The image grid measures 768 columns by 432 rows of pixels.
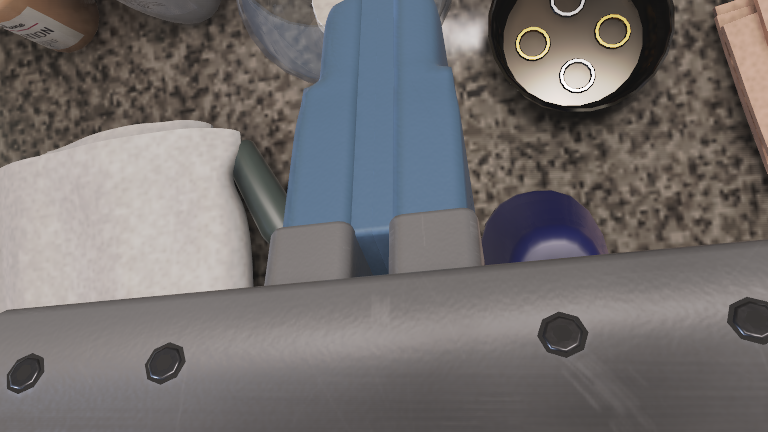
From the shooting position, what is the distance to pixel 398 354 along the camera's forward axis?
65 mm

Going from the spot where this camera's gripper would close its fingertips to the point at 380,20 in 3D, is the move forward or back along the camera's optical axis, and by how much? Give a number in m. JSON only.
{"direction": "back", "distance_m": 0.020}

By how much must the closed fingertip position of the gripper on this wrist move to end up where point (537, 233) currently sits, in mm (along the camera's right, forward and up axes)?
(52, 95, -36)

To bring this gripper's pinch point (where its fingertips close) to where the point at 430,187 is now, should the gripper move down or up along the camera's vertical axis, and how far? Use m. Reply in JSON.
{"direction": "down", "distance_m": 0.026}

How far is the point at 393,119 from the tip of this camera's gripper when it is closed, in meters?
0.04

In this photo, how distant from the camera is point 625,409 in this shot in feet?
0.19

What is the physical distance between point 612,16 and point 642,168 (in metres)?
0.10

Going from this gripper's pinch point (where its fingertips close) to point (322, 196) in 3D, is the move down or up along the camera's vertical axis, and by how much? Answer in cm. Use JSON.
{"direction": "down", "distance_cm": 2.7}

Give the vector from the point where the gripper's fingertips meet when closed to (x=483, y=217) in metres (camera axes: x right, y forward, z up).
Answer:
(0.060, 0.268, -0.031)

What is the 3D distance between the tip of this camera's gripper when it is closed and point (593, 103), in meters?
0.27

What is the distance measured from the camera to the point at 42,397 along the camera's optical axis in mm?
71

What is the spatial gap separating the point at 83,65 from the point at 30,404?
1.414 ft

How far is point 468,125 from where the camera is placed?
0.40 meters

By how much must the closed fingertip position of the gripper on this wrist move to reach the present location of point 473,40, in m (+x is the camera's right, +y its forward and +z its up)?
(0.055, 0.273, 0.083)

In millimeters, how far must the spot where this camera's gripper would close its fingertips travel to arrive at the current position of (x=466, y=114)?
279

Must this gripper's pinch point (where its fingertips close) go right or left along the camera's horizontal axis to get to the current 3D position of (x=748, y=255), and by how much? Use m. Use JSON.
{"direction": "right", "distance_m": 0.034}

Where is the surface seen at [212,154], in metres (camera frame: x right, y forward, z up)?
(-0.107, 0.388, 0.038)

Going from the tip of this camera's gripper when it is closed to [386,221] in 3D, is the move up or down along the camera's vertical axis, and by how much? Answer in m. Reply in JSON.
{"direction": "down", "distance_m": 0.031}

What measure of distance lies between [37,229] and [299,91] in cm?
18.8

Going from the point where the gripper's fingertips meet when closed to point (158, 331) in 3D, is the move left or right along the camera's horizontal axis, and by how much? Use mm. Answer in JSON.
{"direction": "left", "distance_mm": 29}
